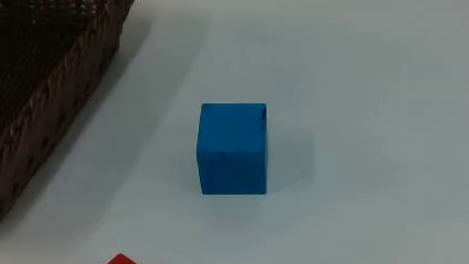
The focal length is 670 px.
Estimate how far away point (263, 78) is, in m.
0.597
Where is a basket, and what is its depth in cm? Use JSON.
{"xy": [29, 20], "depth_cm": 63.0}
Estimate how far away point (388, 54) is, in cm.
61.8
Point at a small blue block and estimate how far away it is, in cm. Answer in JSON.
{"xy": [232, 142], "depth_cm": 47.4}
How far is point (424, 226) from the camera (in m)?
0.489
